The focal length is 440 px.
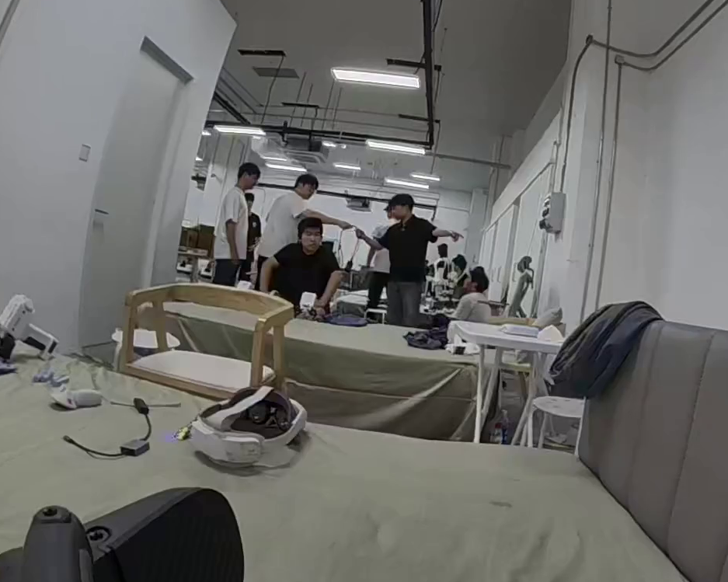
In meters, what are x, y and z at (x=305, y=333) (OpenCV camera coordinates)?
(-0.316, 0.226, 2.371)

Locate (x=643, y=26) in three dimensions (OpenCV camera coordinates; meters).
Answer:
(2.623, -2.689, 3.239)

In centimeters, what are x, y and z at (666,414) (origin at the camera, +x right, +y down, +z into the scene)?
(48.7, 21.8, 59.5)

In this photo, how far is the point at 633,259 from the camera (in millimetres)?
3321

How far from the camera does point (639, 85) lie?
329.2 centimetres

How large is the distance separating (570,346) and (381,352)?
1.325 meters

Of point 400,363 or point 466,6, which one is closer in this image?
point 400,363

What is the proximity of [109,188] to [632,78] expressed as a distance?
15.282 ft

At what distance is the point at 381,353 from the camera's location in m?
2.164

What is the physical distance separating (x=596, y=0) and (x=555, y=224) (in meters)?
2.440

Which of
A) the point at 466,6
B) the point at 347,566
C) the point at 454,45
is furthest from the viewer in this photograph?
the point at 454,45

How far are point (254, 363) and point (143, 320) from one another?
1.265 m

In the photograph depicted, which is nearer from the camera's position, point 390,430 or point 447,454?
point 447,454

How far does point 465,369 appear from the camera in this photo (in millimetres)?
2120

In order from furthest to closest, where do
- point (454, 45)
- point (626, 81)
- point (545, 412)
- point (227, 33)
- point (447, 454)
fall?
1. point (454, 45)
2. point (227, 33)
3. point (626, 81)
4. point (545, 412)
5. point (447, 454)

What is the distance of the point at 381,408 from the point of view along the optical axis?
2156 millimetres

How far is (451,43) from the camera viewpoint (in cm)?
668.2

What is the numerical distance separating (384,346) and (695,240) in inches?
87.46

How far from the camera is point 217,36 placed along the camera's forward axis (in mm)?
3777

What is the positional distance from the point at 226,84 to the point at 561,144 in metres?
7.070

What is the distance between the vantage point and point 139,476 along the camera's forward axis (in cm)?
68.0

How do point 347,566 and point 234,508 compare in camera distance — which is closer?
point 347,566

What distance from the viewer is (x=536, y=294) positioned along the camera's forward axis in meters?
4.371
